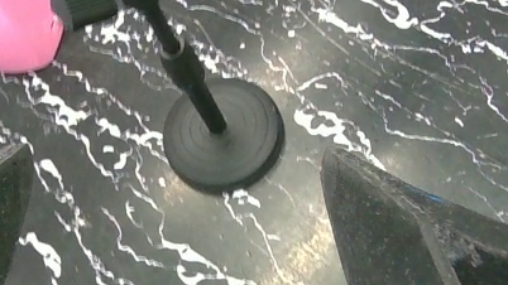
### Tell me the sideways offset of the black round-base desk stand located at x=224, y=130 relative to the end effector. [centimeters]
Right: 3.8cm.

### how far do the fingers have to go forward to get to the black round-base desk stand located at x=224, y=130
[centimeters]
Around 17.5cm.

